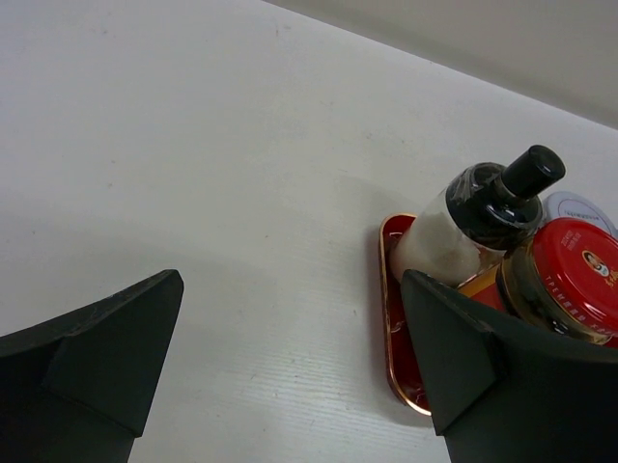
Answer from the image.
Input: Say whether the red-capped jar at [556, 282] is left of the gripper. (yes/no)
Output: No
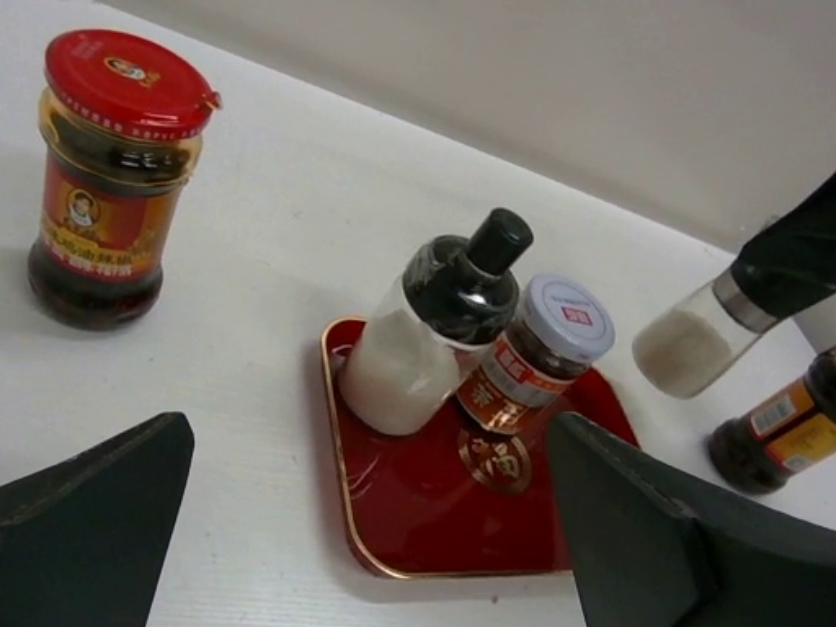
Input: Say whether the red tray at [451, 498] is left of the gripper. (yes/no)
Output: No
